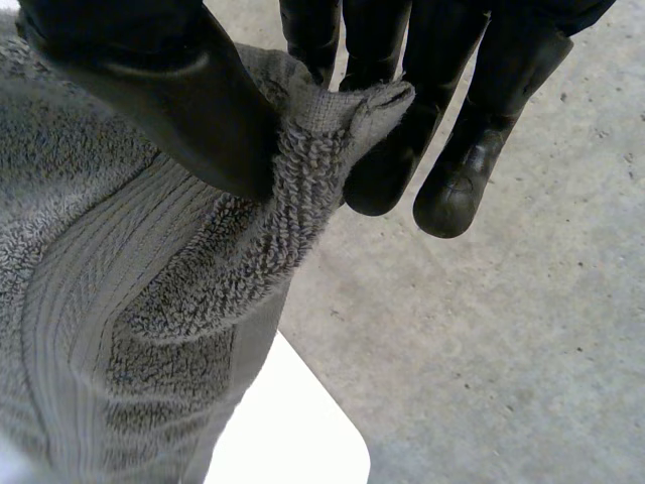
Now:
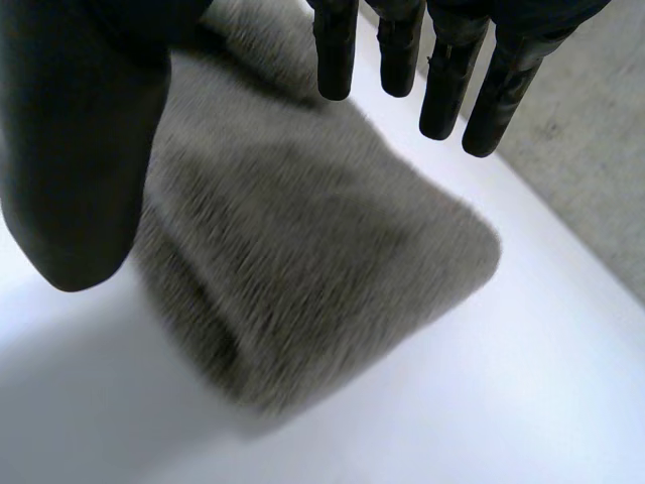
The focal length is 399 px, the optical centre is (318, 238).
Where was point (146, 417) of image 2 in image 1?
out of view
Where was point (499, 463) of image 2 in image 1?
out of view
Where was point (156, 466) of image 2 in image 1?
out of view
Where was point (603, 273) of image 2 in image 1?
[282, 349]
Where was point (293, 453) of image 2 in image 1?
out of view
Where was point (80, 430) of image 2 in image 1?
out of view
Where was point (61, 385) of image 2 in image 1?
out of view
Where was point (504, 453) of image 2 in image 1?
out of view
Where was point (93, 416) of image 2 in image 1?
out of view
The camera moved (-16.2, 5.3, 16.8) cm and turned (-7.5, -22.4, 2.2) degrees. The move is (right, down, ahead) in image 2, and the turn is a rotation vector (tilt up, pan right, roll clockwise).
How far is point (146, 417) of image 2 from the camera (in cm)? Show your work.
Same point in image 1: out of view, so can't triangulate
Depth by eye ≈ 13.2 cm
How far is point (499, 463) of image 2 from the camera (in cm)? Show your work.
Same point in image 1: out of view, so can't triangulate
Depth by eye ≈ 20.4 cm
